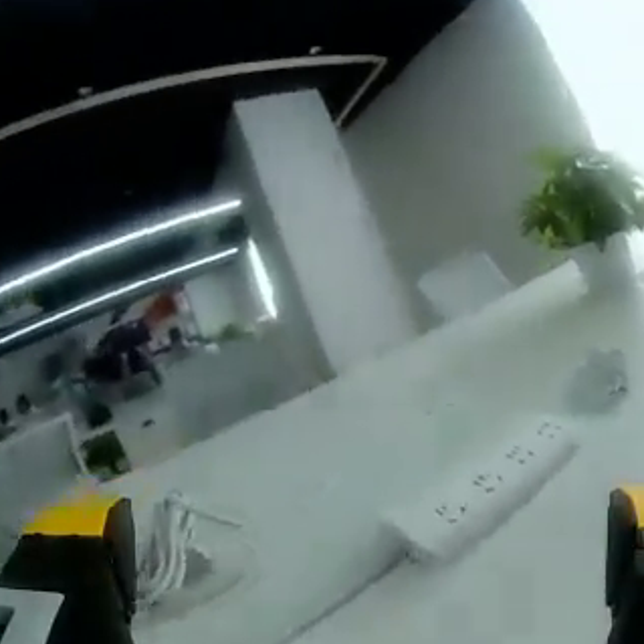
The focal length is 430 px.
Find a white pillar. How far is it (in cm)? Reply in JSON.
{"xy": [307, 210], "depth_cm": 280.7}
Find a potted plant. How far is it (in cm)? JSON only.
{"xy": [590, 198], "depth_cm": 79.8}
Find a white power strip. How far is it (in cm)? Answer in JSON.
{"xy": [483, 491], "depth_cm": 32.6}
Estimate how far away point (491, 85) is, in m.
2.09
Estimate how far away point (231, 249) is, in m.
4.17
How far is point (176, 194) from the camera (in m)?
3.57
